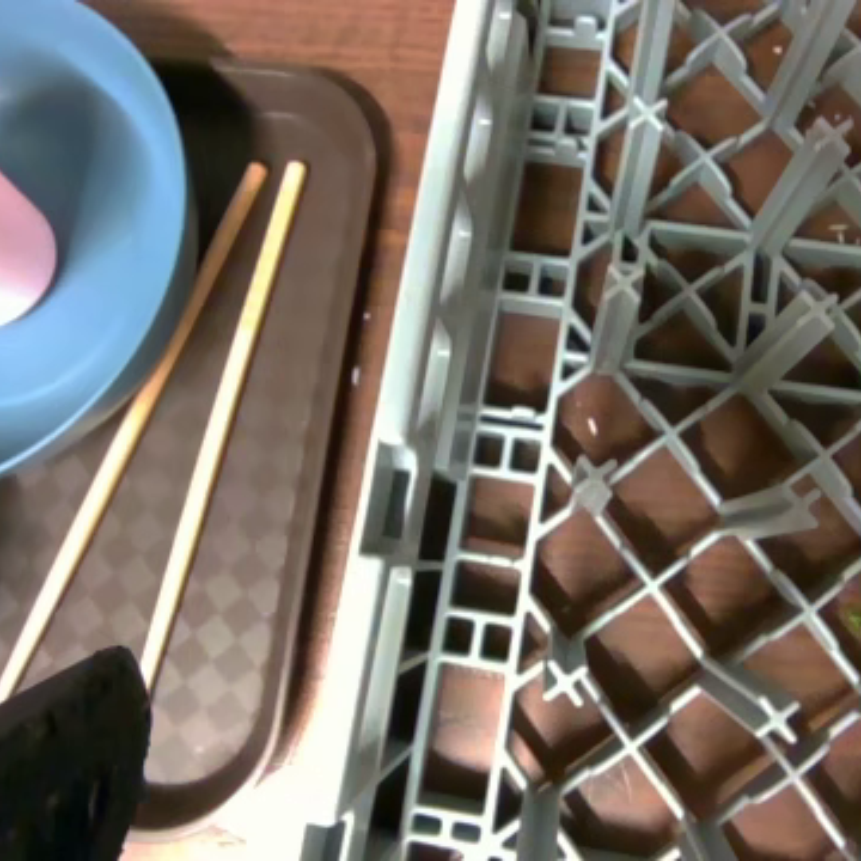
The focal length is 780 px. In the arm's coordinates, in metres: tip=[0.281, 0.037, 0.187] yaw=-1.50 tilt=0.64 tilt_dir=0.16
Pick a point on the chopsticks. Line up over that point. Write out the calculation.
Chopsticks: at (214, 441)
Spot straight below the gripper: (543, 632)
Gap right in the image ~ -0.129 m
Gap up in the image ~ 0.071 m
Image right, in the arm's axes = (cos(yaw), sin(yaw)) = (cos(-1.50), sin(-1.50)) = (0.071, -0.997)
Image up, in the arm's axes = (-sin(yaw), cos(yaw)) = (0.997, 0.071)
Move = gap right * image right + gap up * image up = -0.129 * (0.071, -0.997) + 0.071 * (0.997, 0.071) = (0.062, 0.134) m
Goal = tip + move = (0.281, 0.037) + (0.062, 0.134) = (0.343, 0.171) m
Distance to move = sqrt(0.062**2 + 0.134**2) = 0.148 m
Lined up before the move (within 0.02 m)? 0.148 >= 0.02, so no
